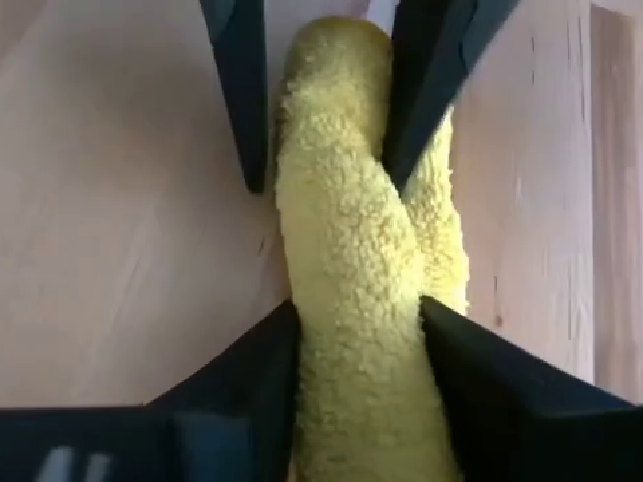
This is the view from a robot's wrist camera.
Given the spot at (31, 206) and the spot at (245, 392), return the one closer to the camera.
the spot at (245, 392)
Please compute the straight-line distance between the spot at (378, 327) and the spot at (419, 352).
1.0 centimetres
The spot at (16, 328) is how far from the camera?
8.7 centimetres
What distance separates the spot at (419, 352) from the camera?
9.1 centimetres
Depth of the spot at (204, 180) from the viewer?
10.5 centimetres
What depth would a depth sensor at the camera report for the spot at (378, 327)?
9.0 centimetres
Depth reading at the spot at (186, 189)?
10.3 centimetres
